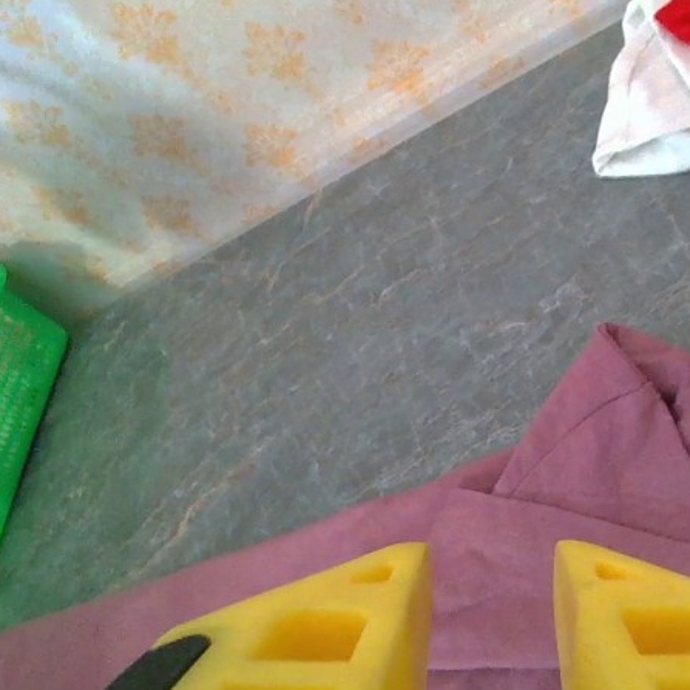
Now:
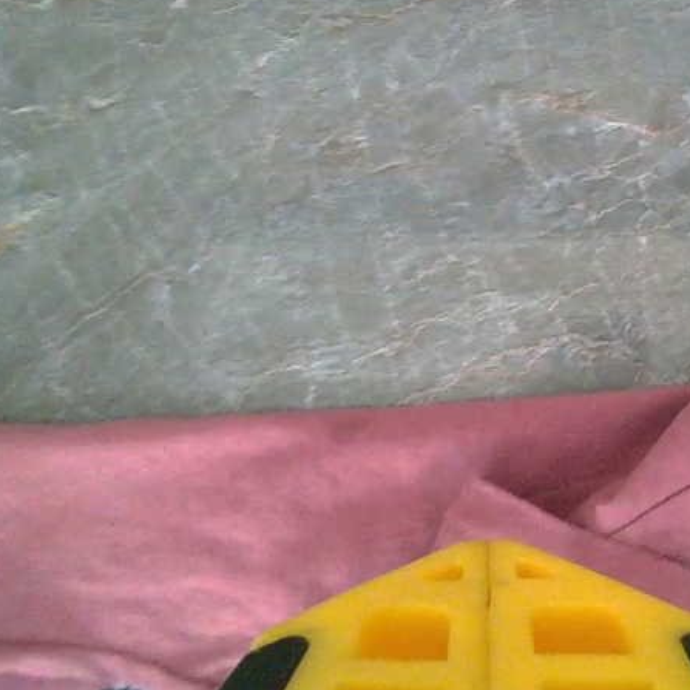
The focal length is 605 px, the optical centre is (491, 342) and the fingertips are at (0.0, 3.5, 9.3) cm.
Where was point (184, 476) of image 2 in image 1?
[315, 550]
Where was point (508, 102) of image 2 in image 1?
[464, 332]
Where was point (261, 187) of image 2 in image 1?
[360, 403]
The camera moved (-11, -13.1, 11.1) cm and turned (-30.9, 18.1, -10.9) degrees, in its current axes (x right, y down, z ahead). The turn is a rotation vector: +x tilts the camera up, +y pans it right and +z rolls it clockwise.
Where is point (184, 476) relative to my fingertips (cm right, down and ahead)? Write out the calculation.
Same point in image 1: (315, 550)
Lens distortion: small
With the camera's turn undone = (315, 550) rotated by (30.9, -18.1, 10.9) degrees = (72, 156)
Shift in y = 156 - 476 = -320 px
Pixels from centre = 156 - 342 = -186 px
Depth = (focal length * move down - pixels from centre * move ahead) / shift = (605 * (-13.1) - (-186) * 11.1) / (-320) = (-7925.5 - (-2064.6)) / (-320) = -5860.9 / (-320) = 18.3 cm
Right of the camera = (x - centre x) * depth / focal length = (184 - 491) * 18.3 / 605 = -9.3 cm
Down from the camera = (y - centre y) * depth / focal length = (476 - 342) * 18.3 / 605 = 4.1 cm
From the fingertips = (right, down, depth) - fingertips = (-9.3, 4.1, 18.3) - (0.0, 3.5, 9.3) = (-9.3, 0.6, 9.0) cm
Between the fingers? no
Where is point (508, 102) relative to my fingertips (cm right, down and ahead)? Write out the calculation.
Same point in image 1: (464, 332)
Lens distortion: small
With the camera's turn undone = (464, 332) rotated by (30.9, -18.1, 10.9) degrees = (275, -79)
Shift in x = 275 - 508 = -233 px
Pixels from centre = 275 - 491 = -216 px
Depth = (focal length * move right - pixels from centre * move ahead) / shift = (605 * (-11) - (-216) * 11.1) / (-233) = (-6655 - (-2397.6)) / (-233) = -4257.4 / (-233) = 18.3 cm
Right of the camera = (x - centre x) * depth / focal length = (508 - 491) * 18.3 / 605 = 0.5 cm
Down from the camera = (y - centre y) * depth / focal length = (102 - 342) * 18.3 / 605 = -7.3 cm
From the fingertips = (right, down, depth) - fingertips = (0.5, -7.3, 18.3) - (0.0, 3.5, 9.3) = (0.5, -10.8, 9.0) cm
Between the fingers? no
